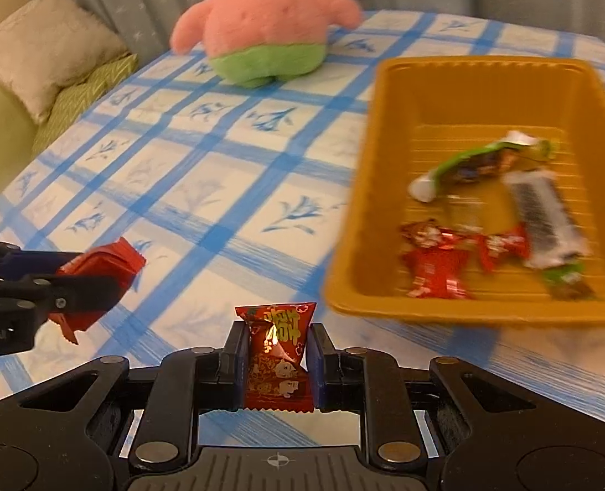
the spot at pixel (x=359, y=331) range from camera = 27.4 cm
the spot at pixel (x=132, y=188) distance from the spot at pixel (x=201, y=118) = 13.5 cm
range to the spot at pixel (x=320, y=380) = 9.8 cm
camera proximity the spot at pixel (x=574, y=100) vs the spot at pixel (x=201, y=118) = The spot at pixel (x=574, y=100)
